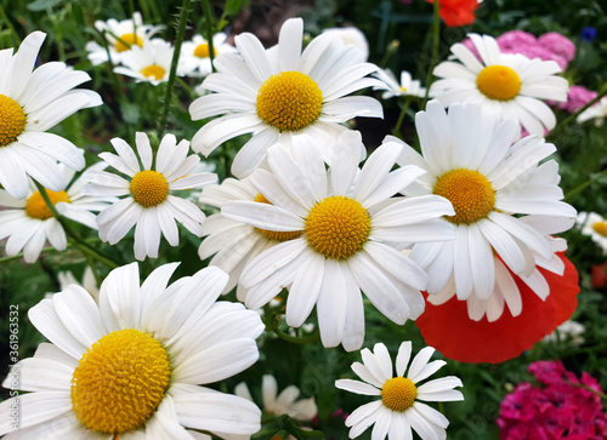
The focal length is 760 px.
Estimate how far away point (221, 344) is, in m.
0.194
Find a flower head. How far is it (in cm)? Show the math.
Location: (282, 93)
Edges: (192, 118), (374, 67)
Apparent span = √((374 − 192)² + (118 − 67)²) = 189 px
Actual span ≈ 6.0 cm
Distance = focal length × actual span / apparent span = 760 × 6.0 / 189 = 24.1 cm
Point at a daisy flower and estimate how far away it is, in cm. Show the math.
Location: (338, 235)
Edges: (272, 148), (406, 320)
Apparent span = √((406 − 272)² + (320 − 148)²) = 218 px
Actual span ≈ 6.0 cm
Distance = focal length × actual span / apparent span = 760 × 6.0 / 218 = 20.9 cm
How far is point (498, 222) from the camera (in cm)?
22.9
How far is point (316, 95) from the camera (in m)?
0.239
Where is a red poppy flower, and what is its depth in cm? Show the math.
Location: (506, 327)
Edges: (426, 343), (576, 298)
Apparent span = √((576 − 426)² + (343 − 298)²) = 157 px
Actual span ≈ 5.3 cm
Distance = focal length × actual span / apparent span = 760 × 5.3 / 157 = 25.7 cm
